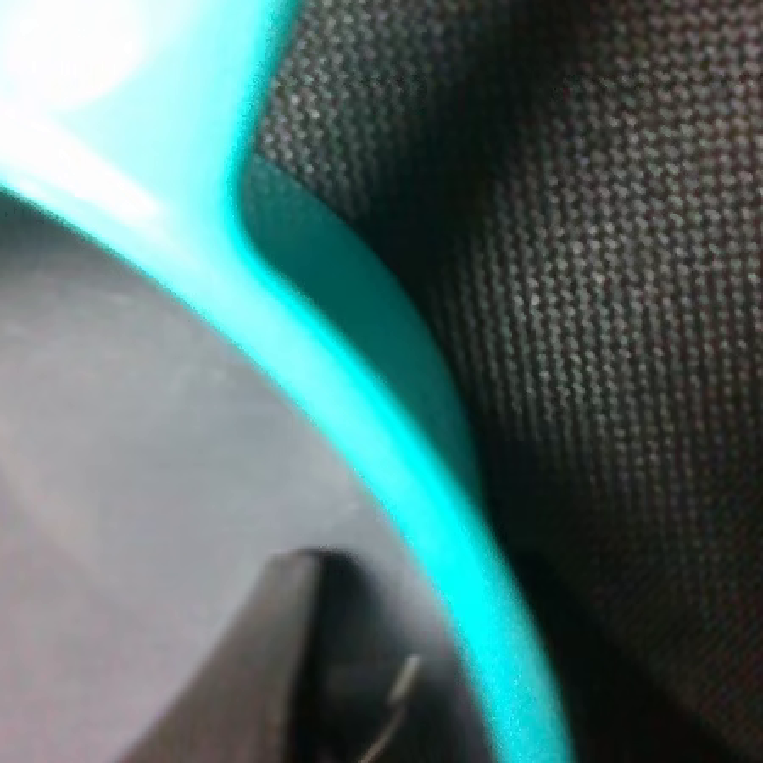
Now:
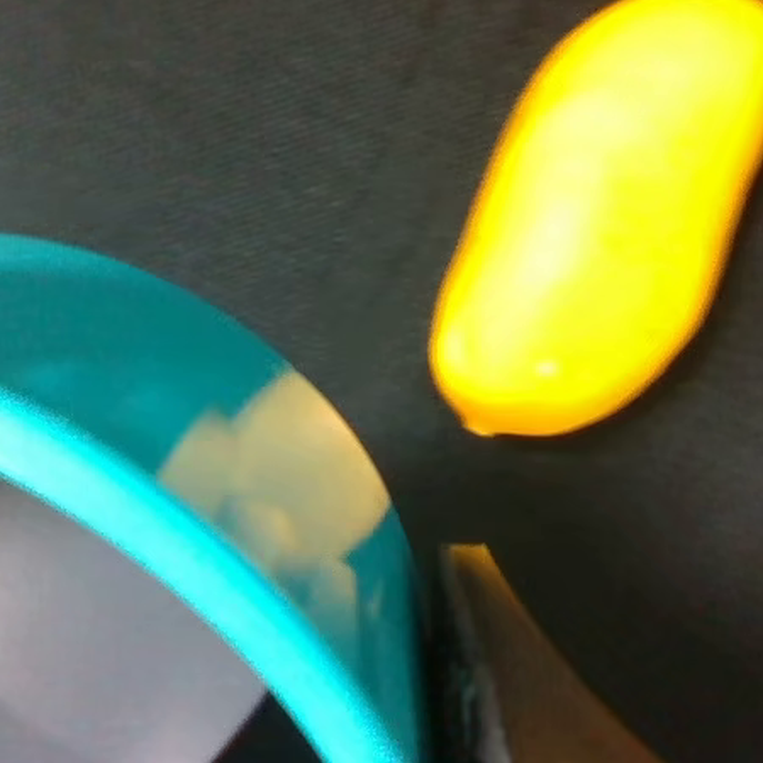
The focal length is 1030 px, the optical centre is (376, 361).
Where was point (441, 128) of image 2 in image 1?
out of view
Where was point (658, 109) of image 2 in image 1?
out of view
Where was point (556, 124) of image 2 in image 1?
out of view
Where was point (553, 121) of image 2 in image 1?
out of view
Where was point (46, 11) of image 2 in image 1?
out of view
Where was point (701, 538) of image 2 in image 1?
out of view
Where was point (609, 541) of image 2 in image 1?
out of view
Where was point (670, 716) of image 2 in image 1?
out of view
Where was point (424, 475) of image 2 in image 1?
out of view
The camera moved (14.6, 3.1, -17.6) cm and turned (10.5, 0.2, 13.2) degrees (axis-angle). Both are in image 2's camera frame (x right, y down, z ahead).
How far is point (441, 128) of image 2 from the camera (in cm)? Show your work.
In image 1: out of view, so can't triangulate
Depth ~ 28.7 cm
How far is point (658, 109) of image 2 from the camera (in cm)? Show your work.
In image 1: out of view, so can't triangulate
Depth ~ 24.2 cm
